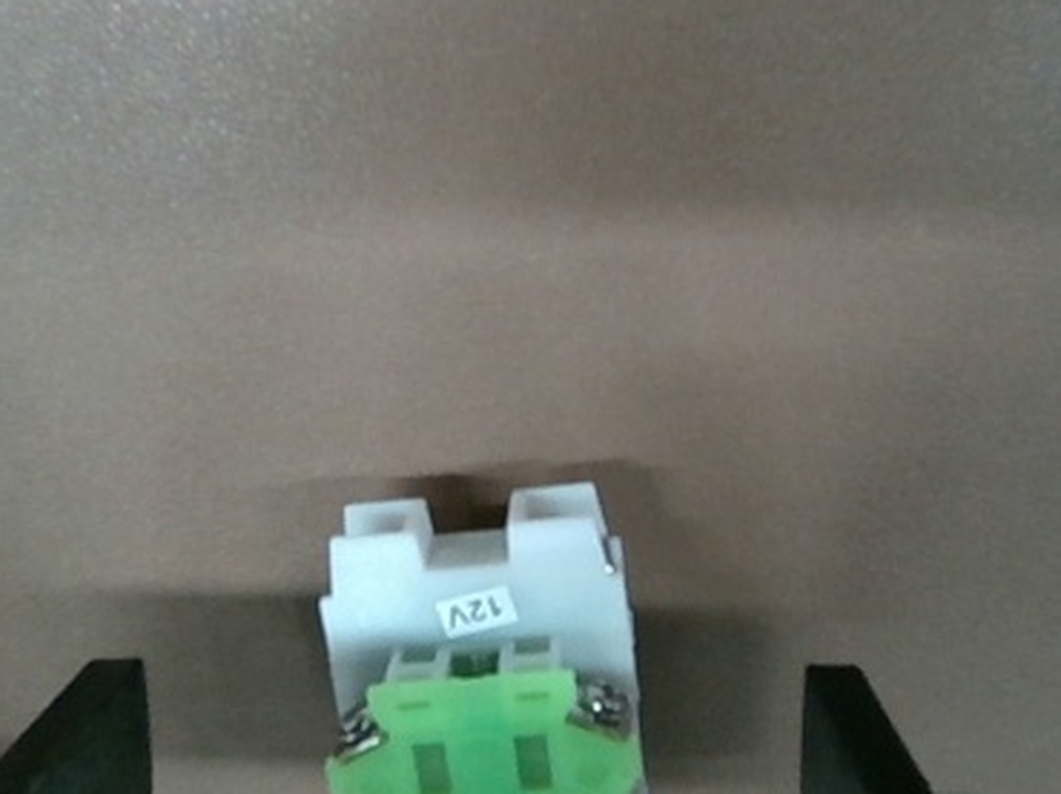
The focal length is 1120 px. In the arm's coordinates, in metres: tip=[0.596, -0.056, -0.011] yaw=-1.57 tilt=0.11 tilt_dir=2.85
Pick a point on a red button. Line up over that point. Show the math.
Red button: pixel (480, 758)
Going straight down, the gripper lands at: (475, 727)
Offset right in the image ≈ 0.004 m
Offset up in the image ≈ 0.016 m, after correcting for the viewing angle (in raw pixels, the point is below the landing spot)
Image right, in the arm's axes = (cos(yaw), sin(yaw)) = (cos(-1.57), sin(-1.57)) = (0.001, -1.000)
Image up, in the arm's axes = (-sin(yaw), cos(yaw)) = (1.000, 0.001)
Move = offset right × image right + offset up × image up = 0.004 × (0.001, -1.000) + 0.016 × (1.000, 0.001) = (0.016, -0.004) m
Target = tip + move = (0.596, -0.056) + (0.016, -0.004) = (0.612, -0.060) m
Length of the move = √(0.016² + (-0.004)²) = 0.016 m
Lined up to begin with (within 0.02 m)? 0.016 < 0.02, so yes
